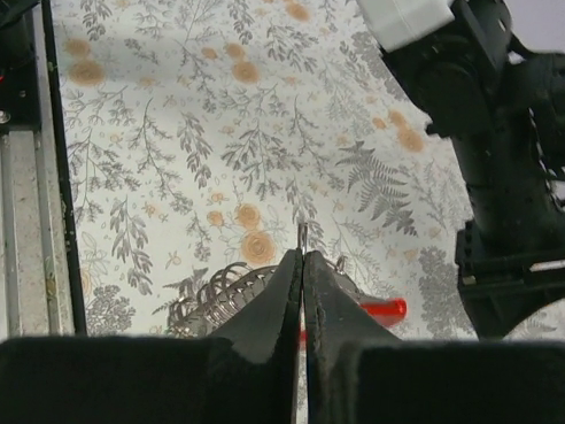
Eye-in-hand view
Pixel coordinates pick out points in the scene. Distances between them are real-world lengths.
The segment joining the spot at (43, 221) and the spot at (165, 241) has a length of 0.117 m.
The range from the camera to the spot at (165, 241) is 0.478 m.
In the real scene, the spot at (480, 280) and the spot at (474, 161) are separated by 0.096 m, point to point.
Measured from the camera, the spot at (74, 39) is 0.555 m away.
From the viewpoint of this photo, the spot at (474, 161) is 0.306 m away.
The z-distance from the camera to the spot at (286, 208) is 0.544 m.
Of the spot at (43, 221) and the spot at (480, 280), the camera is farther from the spot at (43, 221).
